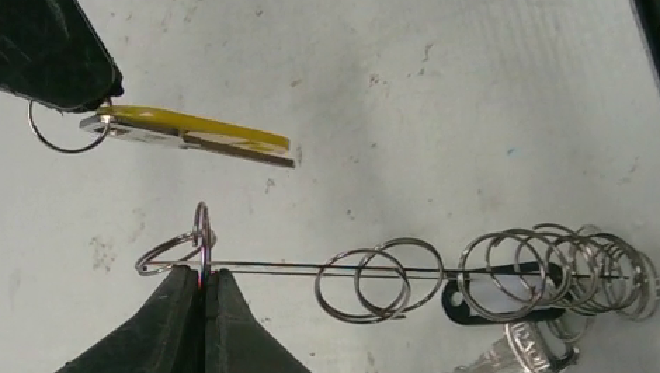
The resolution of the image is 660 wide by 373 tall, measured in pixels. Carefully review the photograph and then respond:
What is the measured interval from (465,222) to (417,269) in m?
0.028

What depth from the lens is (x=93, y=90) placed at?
11.5 cm

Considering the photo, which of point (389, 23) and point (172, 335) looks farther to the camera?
point (389, 23)

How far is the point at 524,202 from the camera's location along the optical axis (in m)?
0.245

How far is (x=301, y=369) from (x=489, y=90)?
20.3 centimetres

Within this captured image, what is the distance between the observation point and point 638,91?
23.1 centimetres

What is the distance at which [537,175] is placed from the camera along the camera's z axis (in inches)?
9.65

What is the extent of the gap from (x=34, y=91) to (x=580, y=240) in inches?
7.41

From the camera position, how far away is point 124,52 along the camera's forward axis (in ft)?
1.509

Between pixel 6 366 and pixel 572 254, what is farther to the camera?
pixel 6 366

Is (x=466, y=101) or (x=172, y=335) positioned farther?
(x=466, y=101)

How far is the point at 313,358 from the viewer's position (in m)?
0.288

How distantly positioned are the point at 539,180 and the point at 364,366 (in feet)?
0.348

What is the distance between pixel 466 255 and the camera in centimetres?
25.3

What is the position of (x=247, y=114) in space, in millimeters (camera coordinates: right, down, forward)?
(-49, -42, 354)

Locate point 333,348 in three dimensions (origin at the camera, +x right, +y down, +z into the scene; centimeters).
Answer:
(0.1, 7.5, 28.3)

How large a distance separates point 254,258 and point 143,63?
0.649 ft

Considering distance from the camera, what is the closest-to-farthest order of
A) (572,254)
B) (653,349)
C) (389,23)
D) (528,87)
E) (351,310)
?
1. (653,349)
2. (572,254)
3. (528,87)
4. (351,310)
5. (389,23)

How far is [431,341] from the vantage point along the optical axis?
0.835ft

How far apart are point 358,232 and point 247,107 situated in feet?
0.370

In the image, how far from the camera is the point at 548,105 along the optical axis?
248mm

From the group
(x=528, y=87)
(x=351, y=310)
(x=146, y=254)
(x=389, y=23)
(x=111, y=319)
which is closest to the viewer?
(x=528, y=87)

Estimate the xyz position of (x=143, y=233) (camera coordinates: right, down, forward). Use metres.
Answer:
(-0.125, 0.031, 0.394)
